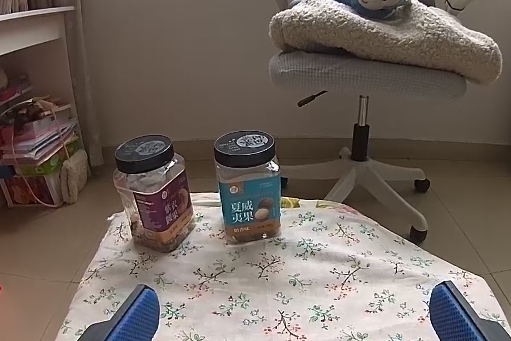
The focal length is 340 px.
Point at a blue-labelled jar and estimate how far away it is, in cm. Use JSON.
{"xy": [248, 188], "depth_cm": 49.1}
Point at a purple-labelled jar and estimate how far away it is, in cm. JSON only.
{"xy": [154, 197], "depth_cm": 46.0}
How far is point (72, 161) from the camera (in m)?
1.10
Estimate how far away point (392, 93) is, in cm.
71.2
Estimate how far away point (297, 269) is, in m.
0.49
